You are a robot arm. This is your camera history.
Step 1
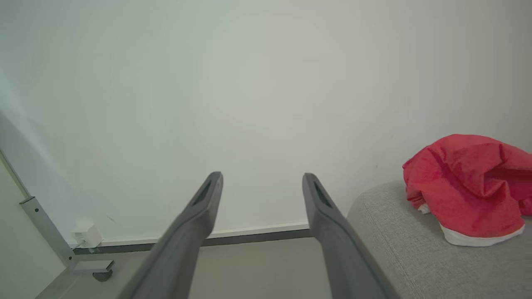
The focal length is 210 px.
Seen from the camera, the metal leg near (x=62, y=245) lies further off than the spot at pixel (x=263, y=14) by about 220 mm.
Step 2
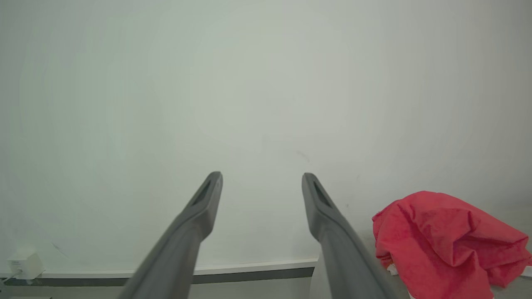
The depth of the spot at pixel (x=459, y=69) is 503 mm.
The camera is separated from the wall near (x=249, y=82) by 530 mm.
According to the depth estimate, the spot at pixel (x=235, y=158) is 591 mm from the camera.
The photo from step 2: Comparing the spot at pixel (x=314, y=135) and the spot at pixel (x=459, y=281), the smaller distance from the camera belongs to the spot at pixel (x=459, y=281).
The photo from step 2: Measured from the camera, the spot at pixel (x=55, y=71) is 524 mm away.
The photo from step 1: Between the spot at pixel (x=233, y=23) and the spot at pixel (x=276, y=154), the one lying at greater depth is the spot at pixel (x=276, y=154).
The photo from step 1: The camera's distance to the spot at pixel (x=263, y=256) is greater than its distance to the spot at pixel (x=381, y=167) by 97 mm.
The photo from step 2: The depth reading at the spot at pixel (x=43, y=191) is 632 mm.
